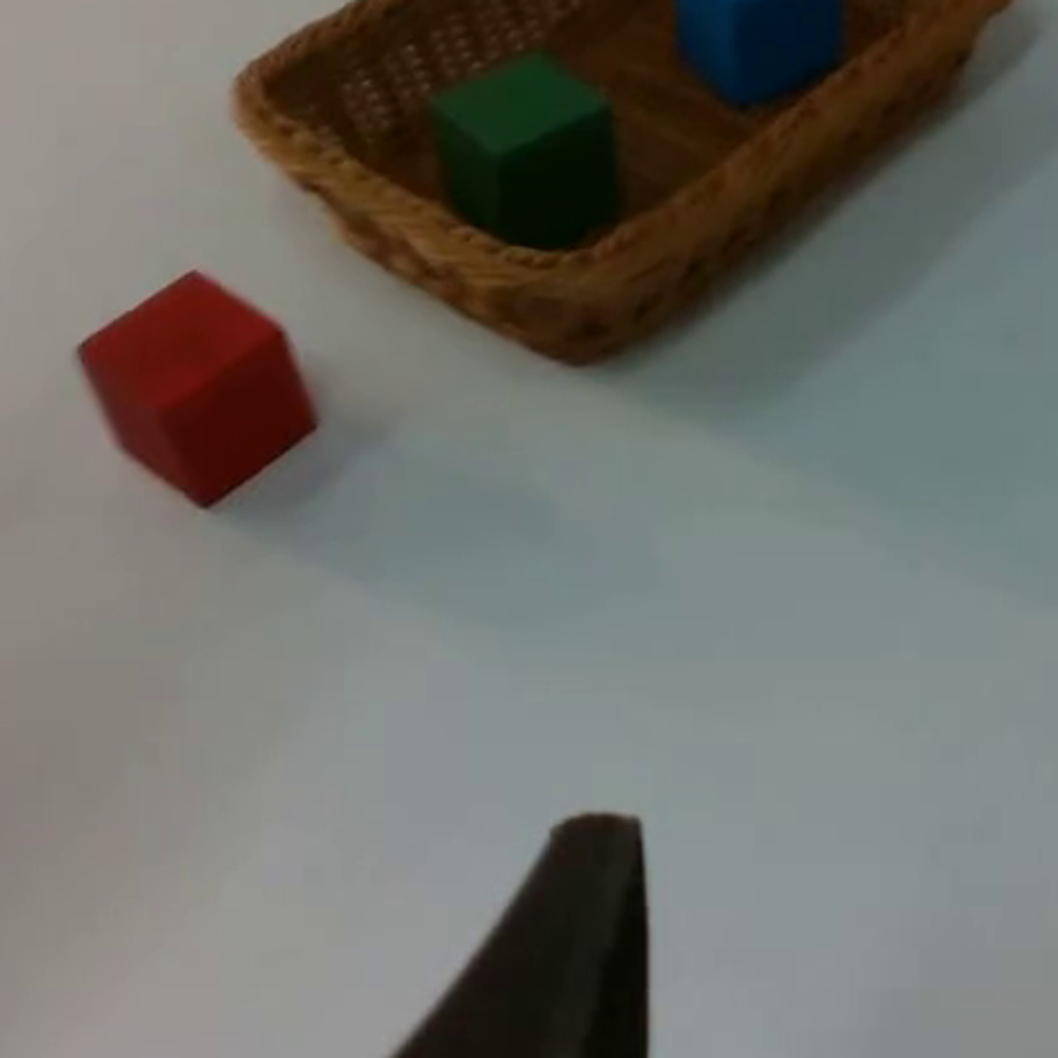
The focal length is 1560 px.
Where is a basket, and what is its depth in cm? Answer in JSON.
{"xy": [589, 301], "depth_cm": 50.3}
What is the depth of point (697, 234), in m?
0.522
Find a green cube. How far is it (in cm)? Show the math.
Location: (527, 147)
Edge pixels: (441, 163), (614, 143)
Span in the image = √((614 − 441)² + (163 − 143)²) = 174 px
Actual span ≈ 6.6 cm
Distance from the camera = focal length × actual span / span in the image = 1560 × 6.6 / 174 = 59.2 cm
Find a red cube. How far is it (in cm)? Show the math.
Location: (196, 383)
Edge pixels: (144, 303), (258, 474)
Span in the image = √((258 − 144)² + (474 − 303)²) = 206 px
Actual span ≈ 6.7 cm
Distance from the camera = focal length × actual span / span in the image = 1560 × 6.7 / 206 = 50.7 cm
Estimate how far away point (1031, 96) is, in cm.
65.4
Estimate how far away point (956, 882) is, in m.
0.421
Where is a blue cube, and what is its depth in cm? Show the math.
Location: (758, 6)
Edge pixels: (674, 8), (843, 8)
Span in the image = 843 − 674 = 169 px
Actual span ≈ 6.9 cm
Distance from the camera = focal length × actual span / span in the image = 1560 × 6.9 / 169 = 63.7 cm
